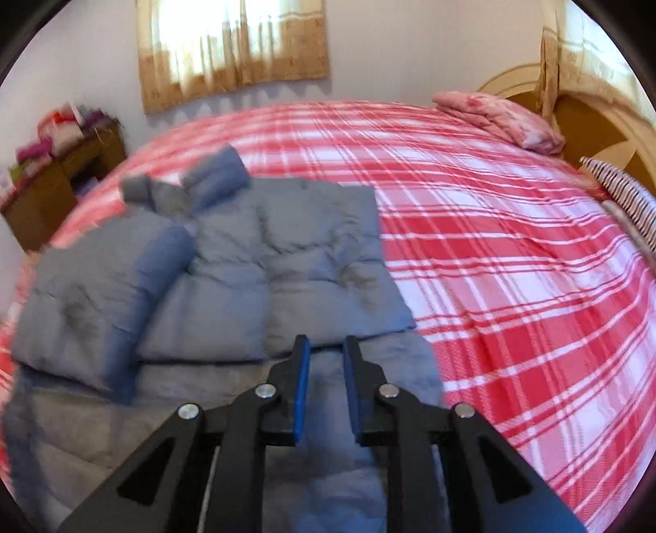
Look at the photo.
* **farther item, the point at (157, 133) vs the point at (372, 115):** the point at (157, 133)
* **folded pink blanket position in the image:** (500, 119)
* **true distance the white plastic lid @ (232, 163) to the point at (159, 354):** not visible
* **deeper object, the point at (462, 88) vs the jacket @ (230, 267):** the point at (462, 88)
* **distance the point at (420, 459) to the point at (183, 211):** 35 centimeters
